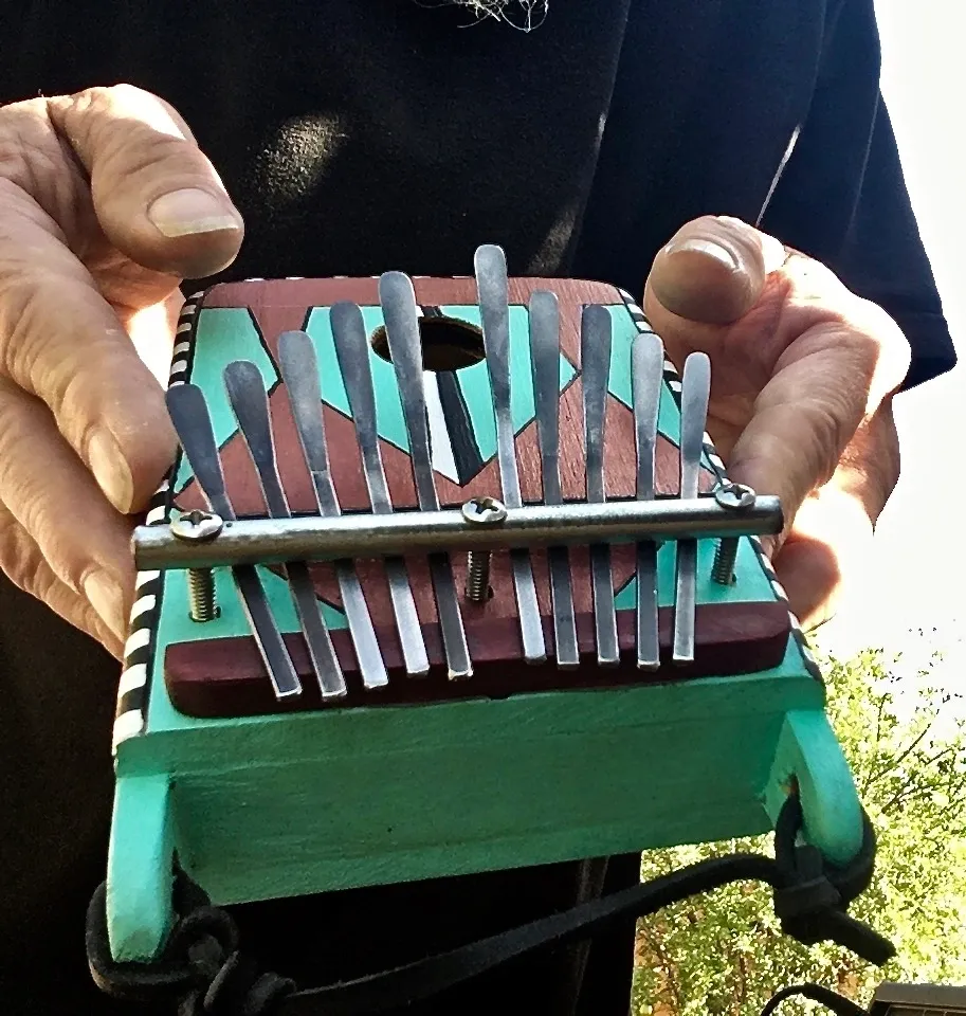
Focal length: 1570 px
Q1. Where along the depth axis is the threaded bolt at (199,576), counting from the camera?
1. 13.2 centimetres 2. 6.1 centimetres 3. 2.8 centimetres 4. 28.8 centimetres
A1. 4. 28.8 centimetres

